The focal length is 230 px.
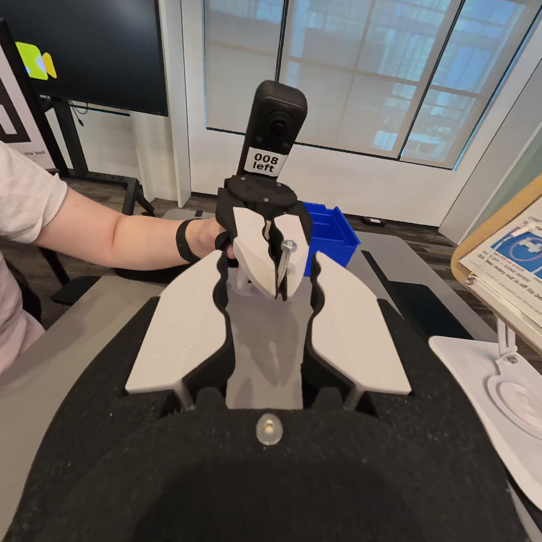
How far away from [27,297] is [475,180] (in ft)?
12.496

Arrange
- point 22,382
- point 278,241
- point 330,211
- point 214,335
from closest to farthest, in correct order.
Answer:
point 214,335 < point 278,241 < point 22,382 < point 330,211

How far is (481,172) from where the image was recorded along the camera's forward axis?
2609mm

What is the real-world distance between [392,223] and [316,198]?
1.135 m

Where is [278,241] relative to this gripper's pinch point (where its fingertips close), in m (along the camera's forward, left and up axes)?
(0.055, -0.007, 0.016)

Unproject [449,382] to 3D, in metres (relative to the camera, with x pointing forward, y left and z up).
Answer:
(0.062, -0.049, -0.030)

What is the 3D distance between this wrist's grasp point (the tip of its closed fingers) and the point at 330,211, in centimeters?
53.6

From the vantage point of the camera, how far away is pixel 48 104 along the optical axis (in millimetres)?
1320

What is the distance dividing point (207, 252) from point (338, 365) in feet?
0.879

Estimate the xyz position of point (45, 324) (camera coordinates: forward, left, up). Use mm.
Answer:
(1119, 1109, -265)

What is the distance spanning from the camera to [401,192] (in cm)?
285.4

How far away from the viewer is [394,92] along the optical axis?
235.4 cm

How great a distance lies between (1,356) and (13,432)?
12.9cm

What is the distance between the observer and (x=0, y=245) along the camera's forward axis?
1.543 m

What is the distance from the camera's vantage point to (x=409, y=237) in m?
2.792

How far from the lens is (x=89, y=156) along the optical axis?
2600 millimetres

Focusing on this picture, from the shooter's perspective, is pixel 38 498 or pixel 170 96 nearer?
pixel 38 498

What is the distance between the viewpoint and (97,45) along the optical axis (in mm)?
1151

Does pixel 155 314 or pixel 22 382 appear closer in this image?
pixel 155 314

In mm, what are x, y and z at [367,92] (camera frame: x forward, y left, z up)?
(2353, -995, 1848)

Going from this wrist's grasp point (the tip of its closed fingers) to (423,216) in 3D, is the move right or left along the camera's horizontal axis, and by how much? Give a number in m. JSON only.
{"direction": "right", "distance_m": 2.032}

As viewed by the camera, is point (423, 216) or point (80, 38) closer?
point (80, 38)

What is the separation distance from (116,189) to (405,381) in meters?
3.345

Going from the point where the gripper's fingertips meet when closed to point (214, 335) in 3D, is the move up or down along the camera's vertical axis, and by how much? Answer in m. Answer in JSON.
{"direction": "down", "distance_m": 0.031}

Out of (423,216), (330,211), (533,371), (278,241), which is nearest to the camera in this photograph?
(278,241)

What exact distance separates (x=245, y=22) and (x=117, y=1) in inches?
58.30

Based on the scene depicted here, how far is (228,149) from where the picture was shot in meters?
2.577
